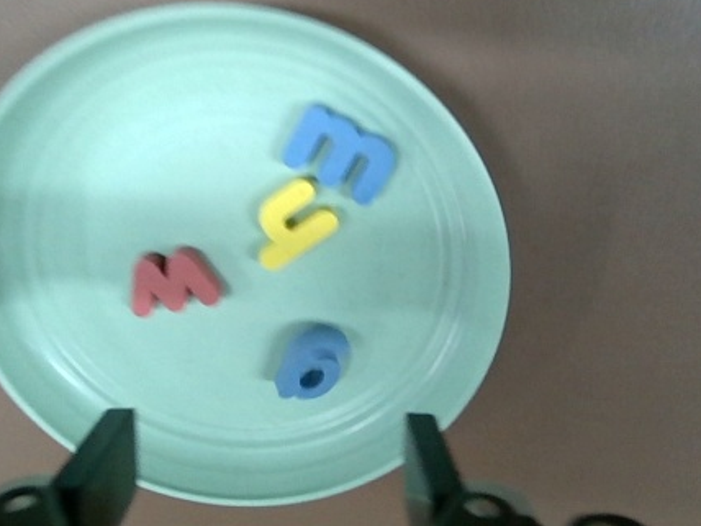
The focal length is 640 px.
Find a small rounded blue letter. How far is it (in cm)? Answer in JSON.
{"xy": [312, 359], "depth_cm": 25.4}
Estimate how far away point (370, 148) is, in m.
0.222
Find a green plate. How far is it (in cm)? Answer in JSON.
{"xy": [28, 146], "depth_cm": 22.5}
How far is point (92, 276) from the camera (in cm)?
25.3
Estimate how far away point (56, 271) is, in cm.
25.0
